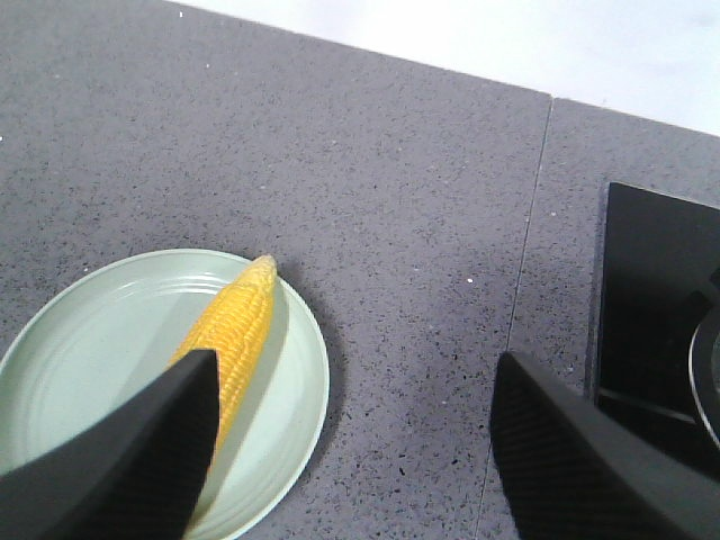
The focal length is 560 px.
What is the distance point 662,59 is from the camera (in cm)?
50.9

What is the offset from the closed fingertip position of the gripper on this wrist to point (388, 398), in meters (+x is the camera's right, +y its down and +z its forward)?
(0.019, 0.064, 0.242)

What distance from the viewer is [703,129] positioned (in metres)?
0.55

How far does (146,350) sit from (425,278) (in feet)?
0.66

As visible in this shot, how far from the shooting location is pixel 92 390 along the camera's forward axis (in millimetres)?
349

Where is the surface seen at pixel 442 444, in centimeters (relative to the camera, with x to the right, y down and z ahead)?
(5.1, 11.8, 34.6)

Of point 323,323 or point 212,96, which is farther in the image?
point 212,96

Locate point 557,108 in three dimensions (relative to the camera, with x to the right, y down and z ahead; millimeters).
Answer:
(192, -141, 544)

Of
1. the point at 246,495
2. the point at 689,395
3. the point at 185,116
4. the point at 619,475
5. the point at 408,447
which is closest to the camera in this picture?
the point at 619,475

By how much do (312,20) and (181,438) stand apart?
565mm

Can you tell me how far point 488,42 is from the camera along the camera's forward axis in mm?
547

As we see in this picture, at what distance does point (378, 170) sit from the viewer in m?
0.48

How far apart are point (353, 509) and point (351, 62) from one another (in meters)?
0.42

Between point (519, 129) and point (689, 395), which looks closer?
point (689, 395)

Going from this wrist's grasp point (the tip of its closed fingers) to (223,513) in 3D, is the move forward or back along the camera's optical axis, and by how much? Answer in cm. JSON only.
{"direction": "forward", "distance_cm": 18.9}

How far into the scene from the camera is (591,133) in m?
0.53

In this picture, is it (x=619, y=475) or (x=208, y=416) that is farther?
(x=208, y=416)

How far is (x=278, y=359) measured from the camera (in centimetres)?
36.8

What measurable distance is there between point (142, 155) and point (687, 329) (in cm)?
45.3

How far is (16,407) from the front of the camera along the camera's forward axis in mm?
332

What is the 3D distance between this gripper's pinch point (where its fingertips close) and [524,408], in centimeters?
3.6

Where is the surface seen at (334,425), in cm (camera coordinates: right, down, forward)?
(-1.5, 10.8, 34.9)

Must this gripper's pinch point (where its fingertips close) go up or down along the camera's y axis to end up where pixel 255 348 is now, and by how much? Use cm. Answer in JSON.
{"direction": "down", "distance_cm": 2.7}

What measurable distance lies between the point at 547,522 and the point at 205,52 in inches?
22.50

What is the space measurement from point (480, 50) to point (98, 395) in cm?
45.5

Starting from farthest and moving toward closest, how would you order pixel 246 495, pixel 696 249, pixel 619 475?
pixel 696 249, pixel 246 495, pixel 619 475

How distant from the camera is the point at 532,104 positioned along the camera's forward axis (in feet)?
1.79
